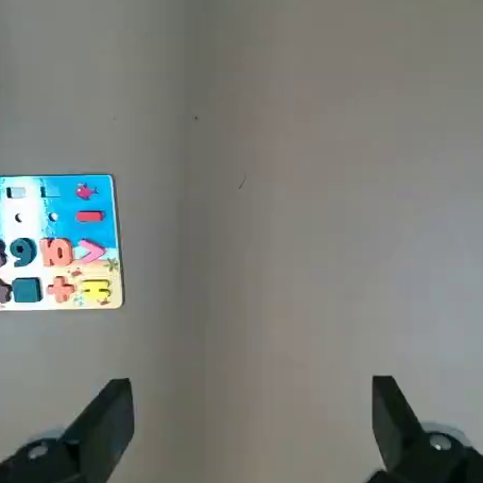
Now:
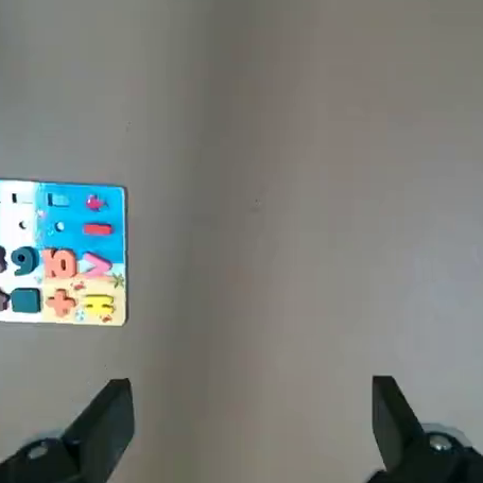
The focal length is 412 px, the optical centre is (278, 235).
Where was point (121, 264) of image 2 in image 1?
[114, 249]
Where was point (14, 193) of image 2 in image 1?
[8, 187]
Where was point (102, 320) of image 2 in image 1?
[100, 303]
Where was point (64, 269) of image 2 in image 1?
[61, 257]
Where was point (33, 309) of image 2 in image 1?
[34, 298]
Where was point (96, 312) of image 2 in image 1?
[93, 296]
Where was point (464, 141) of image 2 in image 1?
[431, 106]
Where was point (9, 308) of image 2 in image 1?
[11, 299]
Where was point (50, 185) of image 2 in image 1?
[41, 177]
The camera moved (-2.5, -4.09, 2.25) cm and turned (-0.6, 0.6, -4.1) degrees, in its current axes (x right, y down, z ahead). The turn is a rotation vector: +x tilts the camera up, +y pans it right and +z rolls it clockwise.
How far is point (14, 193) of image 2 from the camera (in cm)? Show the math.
Match in image 1: (8, 187)
Lens distortion: small
With the camera's turn undone = (8, 187) rotated by (0.6, -0.6, 4.1) degrees = (6, 163)
Parallax in y = 163 - 193 = -30 px
Pixels from centre = 163 - 235 = -72 px
Depth = (focal length * move down - pixels from centre * move ahead) / parallax = (412 * (-4.09) - (-72) * 2.25) / (-30) = (-1685.08 - (-162)) / (-30) = -1523.08 / (-30) = 50.8 cm
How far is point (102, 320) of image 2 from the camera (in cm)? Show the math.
Match in image 1: (100, 303)
Lens distortion: small
With the camera's turn undone = (100, 303) rotated by (0.6, -0.6, 4.1) degrees = (91, 286)
Parallax in y = 286 - 320 = -34 px
Pixels from centre = 286 - 235 = 51 px
Depth = (focal length * move down - pixels from centre * move ahead) / parallax = (412 * (-4.09) - 51 * 2.25) / (-34) = (-1685.08 - 114.75) / (-34) = -1799.83 / (-34) = 52.9 cm
